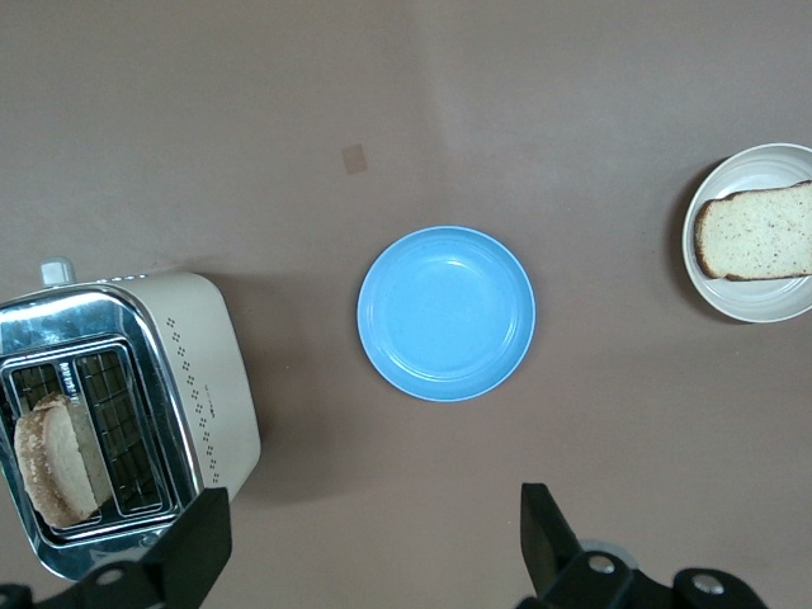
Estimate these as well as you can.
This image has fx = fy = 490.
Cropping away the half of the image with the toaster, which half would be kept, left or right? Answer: Right.
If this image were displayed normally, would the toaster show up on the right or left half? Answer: Left.
